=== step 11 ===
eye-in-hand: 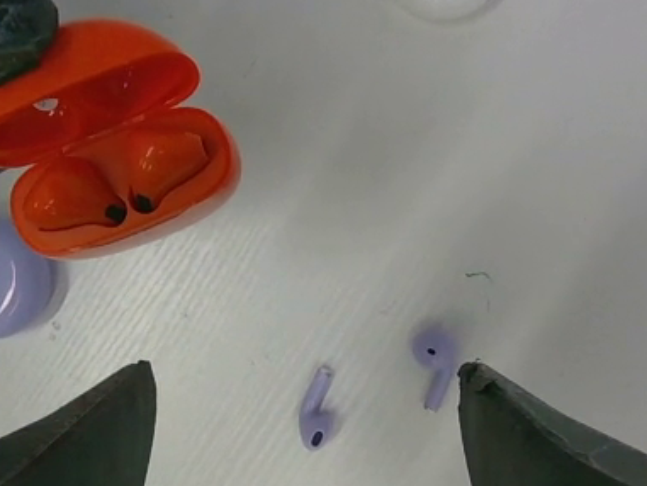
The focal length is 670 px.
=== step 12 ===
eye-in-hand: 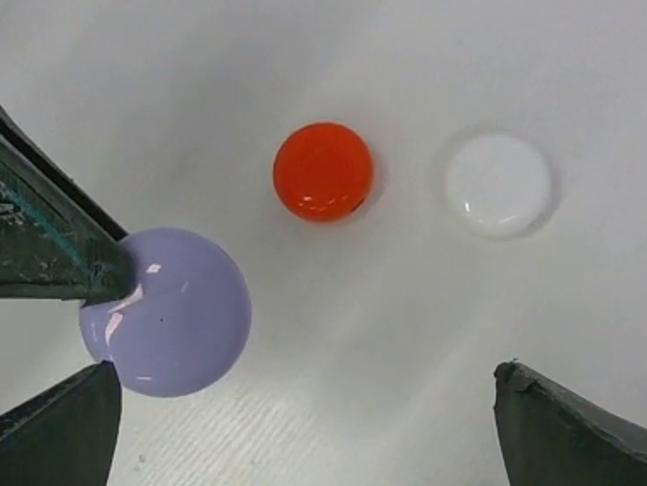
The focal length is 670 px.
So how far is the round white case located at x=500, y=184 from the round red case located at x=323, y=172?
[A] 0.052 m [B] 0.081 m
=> B
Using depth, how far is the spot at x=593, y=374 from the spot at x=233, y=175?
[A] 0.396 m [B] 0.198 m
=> B
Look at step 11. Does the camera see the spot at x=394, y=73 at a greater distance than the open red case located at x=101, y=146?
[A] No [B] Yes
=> B
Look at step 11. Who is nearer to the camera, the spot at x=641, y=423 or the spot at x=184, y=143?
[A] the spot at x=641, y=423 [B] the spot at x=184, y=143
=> B
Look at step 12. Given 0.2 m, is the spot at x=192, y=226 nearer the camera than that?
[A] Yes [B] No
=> B
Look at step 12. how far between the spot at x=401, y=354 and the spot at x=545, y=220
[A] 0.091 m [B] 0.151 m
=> A
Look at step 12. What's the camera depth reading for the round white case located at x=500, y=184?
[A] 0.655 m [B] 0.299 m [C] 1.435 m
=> B
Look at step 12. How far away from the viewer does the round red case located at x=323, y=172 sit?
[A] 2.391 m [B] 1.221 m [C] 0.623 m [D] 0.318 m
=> D
